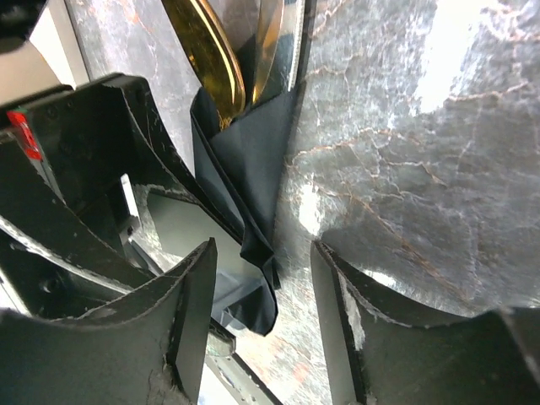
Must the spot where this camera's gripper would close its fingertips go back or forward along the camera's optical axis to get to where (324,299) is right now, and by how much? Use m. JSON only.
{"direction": "back", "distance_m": 0.031}

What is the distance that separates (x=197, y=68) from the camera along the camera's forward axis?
14.3 centimetres

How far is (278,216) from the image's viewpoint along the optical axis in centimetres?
16.6

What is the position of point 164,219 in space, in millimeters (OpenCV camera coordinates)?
(-59, 9, 185)

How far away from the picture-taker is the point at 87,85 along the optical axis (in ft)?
0.48

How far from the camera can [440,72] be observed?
0.08 metres

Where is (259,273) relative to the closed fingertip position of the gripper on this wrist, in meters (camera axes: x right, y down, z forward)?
(-0.003, 0.018, 0.035)

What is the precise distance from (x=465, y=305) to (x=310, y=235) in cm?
6.6

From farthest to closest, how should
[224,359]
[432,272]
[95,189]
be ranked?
[224,359] > [95,189] > [432,272]

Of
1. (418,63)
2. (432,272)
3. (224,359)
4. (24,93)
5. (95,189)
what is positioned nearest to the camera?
(418,63)

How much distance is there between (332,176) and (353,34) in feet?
0.16

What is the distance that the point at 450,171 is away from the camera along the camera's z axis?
9.1 centimetres

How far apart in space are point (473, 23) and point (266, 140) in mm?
82

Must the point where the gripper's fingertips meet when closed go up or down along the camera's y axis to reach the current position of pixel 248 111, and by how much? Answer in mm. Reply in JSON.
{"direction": "up", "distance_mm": 59}

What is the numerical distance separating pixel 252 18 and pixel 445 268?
0.360 ft

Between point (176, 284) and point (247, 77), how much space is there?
0.288 ft

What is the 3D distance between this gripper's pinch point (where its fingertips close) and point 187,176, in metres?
0.06

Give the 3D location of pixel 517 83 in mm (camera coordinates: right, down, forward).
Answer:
(55, -26, 71)

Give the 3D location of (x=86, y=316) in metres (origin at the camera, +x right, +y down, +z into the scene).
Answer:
(-0.039, 0.024, 0.070)

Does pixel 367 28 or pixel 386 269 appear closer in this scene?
pixel 367 28

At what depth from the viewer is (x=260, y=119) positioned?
134 millimetres

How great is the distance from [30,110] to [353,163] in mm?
121

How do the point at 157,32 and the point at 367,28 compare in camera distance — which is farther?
the point at 157,32

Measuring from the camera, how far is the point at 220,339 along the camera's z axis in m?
0.14

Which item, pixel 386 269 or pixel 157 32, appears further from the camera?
pixel 157 32

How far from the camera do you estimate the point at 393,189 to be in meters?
0.11

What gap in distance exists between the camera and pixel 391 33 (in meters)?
0.09
